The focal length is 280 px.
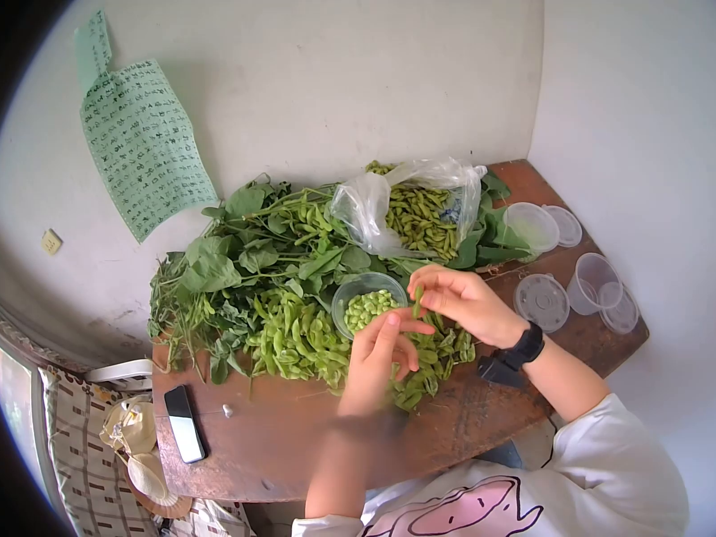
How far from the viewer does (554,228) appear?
42.3 centimetres

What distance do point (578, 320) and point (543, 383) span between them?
0.697 feet

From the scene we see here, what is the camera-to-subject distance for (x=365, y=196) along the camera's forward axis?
425 mm

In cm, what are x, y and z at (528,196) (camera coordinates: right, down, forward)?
(40.4, -17.6, 55.2)

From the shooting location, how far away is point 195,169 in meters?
0.468

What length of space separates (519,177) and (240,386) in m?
0.786

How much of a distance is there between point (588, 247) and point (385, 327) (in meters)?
0.531

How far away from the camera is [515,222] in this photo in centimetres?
44.8

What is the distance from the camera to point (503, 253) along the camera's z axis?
421 millimetres

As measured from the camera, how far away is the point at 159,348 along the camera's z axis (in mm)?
511

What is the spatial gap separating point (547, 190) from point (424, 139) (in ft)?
1.123

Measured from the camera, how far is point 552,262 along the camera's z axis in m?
0.459

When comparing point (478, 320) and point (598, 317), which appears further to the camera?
point (598, 317)

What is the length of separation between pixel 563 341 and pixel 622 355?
0.149 metres

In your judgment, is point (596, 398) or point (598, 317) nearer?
point (596, 398)

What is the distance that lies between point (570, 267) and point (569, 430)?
13.73 inches

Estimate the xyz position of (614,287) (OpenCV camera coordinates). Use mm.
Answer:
(520, 42, 379)

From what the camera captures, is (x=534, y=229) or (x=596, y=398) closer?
(x=596, y=398)

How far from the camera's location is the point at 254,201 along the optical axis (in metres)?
0.495

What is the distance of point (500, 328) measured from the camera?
0.282m

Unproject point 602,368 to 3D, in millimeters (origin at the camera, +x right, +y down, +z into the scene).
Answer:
(432, 187, 324)
